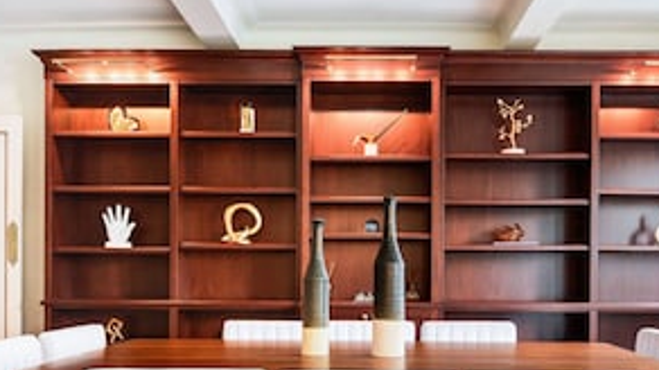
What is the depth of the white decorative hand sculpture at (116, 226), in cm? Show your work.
Endpoints: (118, 203), (118, 249)
Real size ≈ 30.0 cm
Apparent size = 249 − 203 = 46 px
Focal length ≈ 680 px
Distance from the camera = focal length × real size / apparent size = 680 × 30.0 / 46 = 443.5 cm
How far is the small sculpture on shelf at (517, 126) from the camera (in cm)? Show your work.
Endpoints: (515, 97), (515, 155)
Real size ≈ 39.1 cm
Apparent size = 155 − 97 = 58 px
Distance from the camera = focal length × real size / apparent size = 680 × 39.1 / 58 = 458.4 cm
